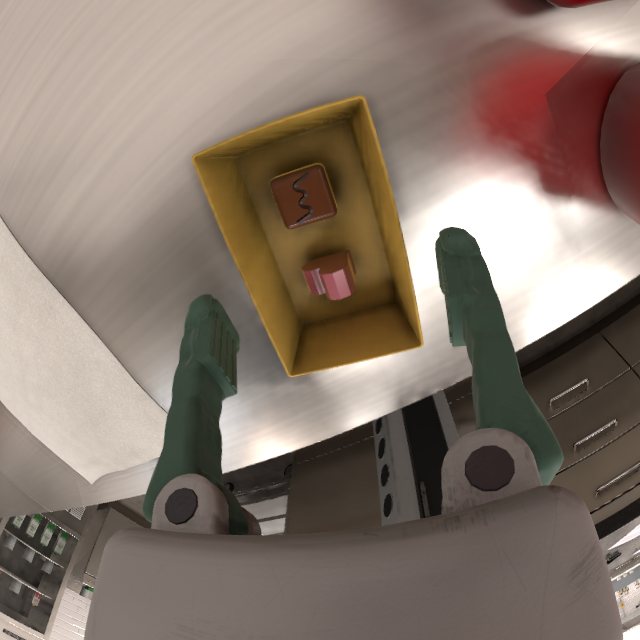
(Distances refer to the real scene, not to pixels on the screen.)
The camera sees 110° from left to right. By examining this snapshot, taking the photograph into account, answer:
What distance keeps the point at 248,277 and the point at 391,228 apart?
0.216 feet

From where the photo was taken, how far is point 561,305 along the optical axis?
184mm

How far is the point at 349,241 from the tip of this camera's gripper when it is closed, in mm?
46

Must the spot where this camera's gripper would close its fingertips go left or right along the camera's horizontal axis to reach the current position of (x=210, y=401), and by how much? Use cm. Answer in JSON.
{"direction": "left", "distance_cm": 4.0}

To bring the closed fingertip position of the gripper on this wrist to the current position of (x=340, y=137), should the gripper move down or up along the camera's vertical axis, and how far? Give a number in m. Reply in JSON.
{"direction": "up", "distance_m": 0.074}

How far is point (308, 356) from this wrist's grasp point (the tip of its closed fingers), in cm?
5.1

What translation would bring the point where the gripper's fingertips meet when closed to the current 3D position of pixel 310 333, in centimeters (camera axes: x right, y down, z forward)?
(-0.9, 2.0, 5.4)

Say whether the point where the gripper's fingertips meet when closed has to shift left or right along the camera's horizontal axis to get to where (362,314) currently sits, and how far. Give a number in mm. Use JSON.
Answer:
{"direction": "right", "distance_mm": 20}

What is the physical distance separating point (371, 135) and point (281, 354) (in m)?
0.107

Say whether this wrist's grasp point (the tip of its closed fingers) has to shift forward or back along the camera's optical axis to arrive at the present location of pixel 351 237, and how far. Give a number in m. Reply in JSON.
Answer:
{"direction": "forward", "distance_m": 0.032}

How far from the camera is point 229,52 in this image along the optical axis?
11.9cm

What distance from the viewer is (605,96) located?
0.361ft

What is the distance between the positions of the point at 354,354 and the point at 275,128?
0.363ft

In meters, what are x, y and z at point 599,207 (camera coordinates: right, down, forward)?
(0.173, -0.070, 0.147)

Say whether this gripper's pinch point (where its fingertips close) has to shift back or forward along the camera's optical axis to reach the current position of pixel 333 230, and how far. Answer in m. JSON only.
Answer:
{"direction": "forward", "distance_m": 0.031}

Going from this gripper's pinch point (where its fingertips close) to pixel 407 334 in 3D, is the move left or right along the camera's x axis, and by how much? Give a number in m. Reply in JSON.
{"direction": "right", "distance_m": 0.040}

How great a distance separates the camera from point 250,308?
19.4 cm

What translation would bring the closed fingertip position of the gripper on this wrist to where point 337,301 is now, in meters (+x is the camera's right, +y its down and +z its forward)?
(0.006, 0.002, 0.052)

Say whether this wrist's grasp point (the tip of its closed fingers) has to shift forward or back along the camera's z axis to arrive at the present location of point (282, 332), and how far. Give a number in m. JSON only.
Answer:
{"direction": "forward", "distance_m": 0.033}

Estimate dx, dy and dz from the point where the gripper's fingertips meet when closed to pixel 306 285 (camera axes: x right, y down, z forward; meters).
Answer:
(-0.011, -0.007, 0.048)
